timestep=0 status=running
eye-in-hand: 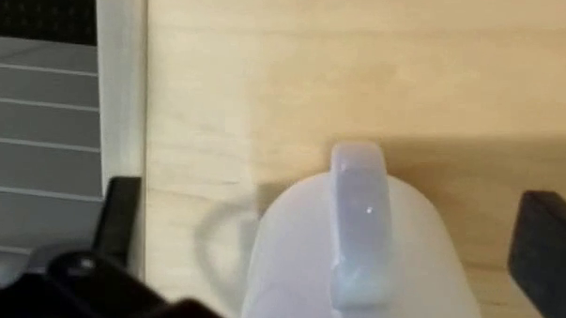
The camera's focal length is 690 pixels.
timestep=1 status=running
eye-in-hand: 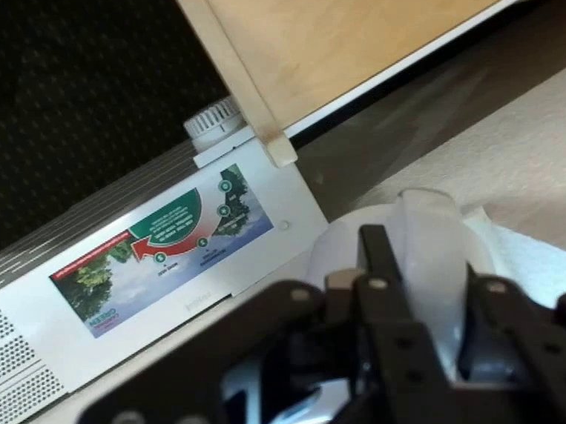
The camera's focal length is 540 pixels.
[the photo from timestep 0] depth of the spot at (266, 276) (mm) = 270
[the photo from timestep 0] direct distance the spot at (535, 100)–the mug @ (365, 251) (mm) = 105
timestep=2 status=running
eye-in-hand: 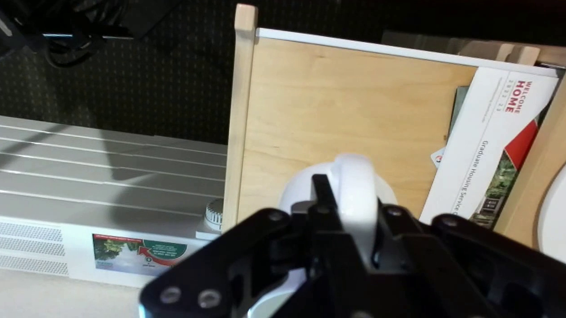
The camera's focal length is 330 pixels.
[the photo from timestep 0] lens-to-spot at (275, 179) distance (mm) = 311
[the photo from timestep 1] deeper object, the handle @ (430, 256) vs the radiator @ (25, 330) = radiator
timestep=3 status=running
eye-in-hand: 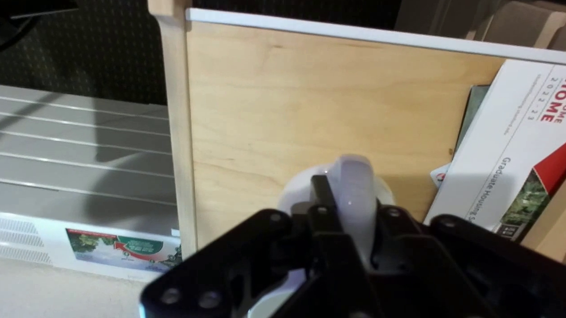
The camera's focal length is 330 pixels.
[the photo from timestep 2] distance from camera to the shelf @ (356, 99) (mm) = 377
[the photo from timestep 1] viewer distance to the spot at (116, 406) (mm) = 88
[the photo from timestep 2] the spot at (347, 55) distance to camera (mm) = 358
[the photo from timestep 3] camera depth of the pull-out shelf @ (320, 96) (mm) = 280
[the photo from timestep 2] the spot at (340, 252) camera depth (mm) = 94
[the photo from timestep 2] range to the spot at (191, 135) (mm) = 1201
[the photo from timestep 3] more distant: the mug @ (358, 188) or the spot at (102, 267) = spot at (102, 267)
